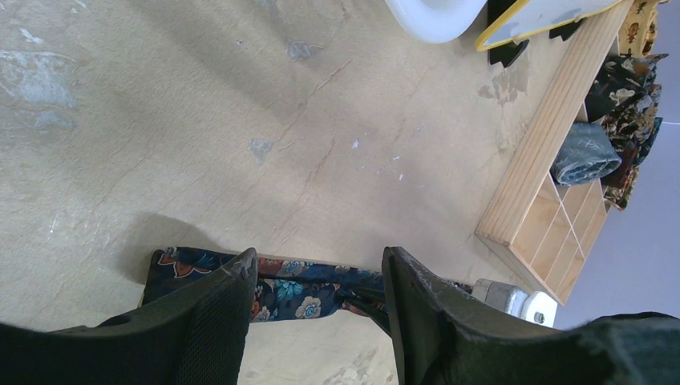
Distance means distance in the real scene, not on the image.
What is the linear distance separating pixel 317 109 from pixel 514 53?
0.23 m

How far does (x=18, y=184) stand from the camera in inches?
6.16

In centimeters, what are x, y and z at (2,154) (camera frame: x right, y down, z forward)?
(-15.1, -1.8, 15.0)

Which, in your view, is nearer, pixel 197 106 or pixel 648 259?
pixel 197 106

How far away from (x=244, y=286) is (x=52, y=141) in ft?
0.40

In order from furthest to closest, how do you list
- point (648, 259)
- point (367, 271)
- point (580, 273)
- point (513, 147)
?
point (580, 273), point (648, 259), point (513, 147), point (367, 271)

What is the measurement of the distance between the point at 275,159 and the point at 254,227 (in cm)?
5.0

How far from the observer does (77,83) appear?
15.9cm

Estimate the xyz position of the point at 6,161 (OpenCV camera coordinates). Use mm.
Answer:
(-150, -15, 151)

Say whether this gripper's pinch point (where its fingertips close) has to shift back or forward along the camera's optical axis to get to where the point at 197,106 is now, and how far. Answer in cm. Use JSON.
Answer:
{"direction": "forward", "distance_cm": 4.7}

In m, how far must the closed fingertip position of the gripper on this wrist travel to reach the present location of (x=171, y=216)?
0.11

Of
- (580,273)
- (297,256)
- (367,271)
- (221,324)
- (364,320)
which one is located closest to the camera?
(221,324)

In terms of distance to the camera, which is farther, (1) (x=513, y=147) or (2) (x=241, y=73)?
(1) (x=513, y=147)

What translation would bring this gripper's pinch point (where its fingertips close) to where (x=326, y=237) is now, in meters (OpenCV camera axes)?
(-0.008, 0.010, 0.144)

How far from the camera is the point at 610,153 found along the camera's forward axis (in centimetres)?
45.9

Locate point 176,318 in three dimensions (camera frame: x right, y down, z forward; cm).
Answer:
(-3.7, 2.7, 7.5)

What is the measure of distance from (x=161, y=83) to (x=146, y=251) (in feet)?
0.32

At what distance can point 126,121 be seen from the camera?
0.18 metres

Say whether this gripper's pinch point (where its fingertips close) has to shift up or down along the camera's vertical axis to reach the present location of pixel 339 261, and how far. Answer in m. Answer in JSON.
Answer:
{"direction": "down", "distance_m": 0.034}

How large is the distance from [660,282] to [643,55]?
1.468ft

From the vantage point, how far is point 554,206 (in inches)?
20.28

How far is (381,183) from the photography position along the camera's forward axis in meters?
0.32

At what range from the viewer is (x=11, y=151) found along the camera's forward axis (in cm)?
15.2

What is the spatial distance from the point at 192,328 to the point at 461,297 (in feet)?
0.22

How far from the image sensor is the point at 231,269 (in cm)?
11.6

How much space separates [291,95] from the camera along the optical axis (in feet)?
0.76

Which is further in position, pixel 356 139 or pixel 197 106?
pixel 356 139
